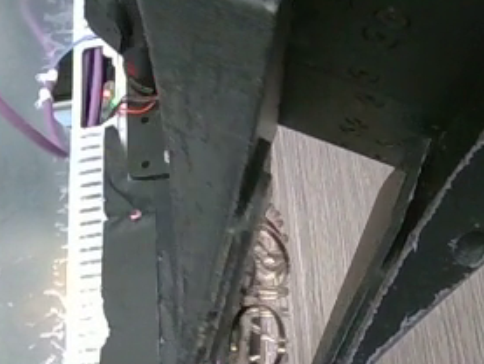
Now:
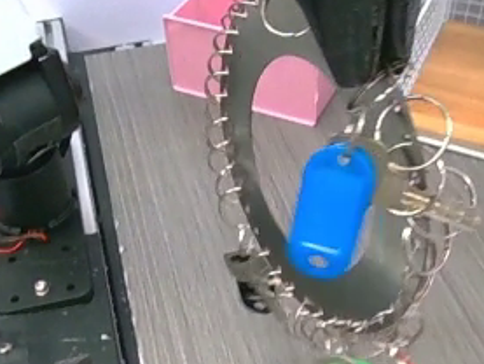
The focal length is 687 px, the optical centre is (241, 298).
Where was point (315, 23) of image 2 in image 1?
moved
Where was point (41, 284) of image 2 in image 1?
[167, 152]
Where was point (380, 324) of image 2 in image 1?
moved
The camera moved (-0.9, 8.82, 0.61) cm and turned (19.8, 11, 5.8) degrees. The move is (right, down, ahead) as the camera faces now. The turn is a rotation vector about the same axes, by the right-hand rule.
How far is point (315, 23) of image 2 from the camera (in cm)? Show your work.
Match in image 1: it moved, so can't triangulate
Depth ~ 20.0 cm
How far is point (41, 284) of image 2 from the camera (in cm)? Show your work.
Match in image 1: (167, 152)
Lens distortion: small
Corrected for the turn = (167, 152) rotated by (-19.8, -11, -5.8) degrees = (27, 407)
Parallax in y = 407 - 284 = 123 px
Pixels from centre = 407 - 298 = 109 px
Depth = (focal length * move down - pixels from centre * move ahead) / parallax = (687 * 8.82 - 109 * 0.61) / 123 = (6059.34 - 66.49) / 123 = 5992.85 / 123 = 48.7 cm
